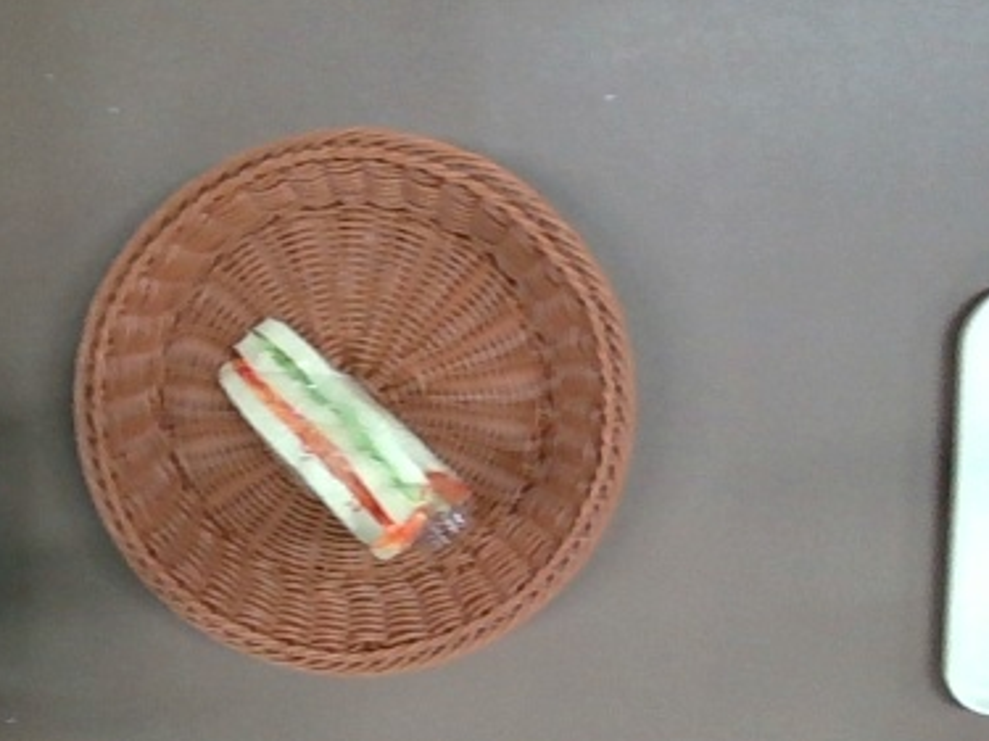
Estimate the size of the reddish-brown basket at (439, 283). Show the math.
Actual size ≈ 29.1 cm
Edge pixels: (77, 402), (631, 402)
Size in the image = 631 - 77 = 554 px
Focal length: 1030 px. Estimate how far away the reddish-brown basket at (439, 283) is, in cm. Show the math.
Depth = focal length × actual size / size in the image = 1030 × 29.1 / 554 = 54.1 cm
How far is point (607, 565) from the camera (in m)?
0.614
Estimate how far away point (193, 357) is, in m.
0.573
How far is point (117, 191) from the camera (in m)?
0.561
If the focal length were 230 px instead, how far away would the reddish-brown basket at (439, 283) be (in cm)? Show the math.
Depth = focal length × actual size / size in the image = 230 × 29.1 / 554 = 12.1 cm
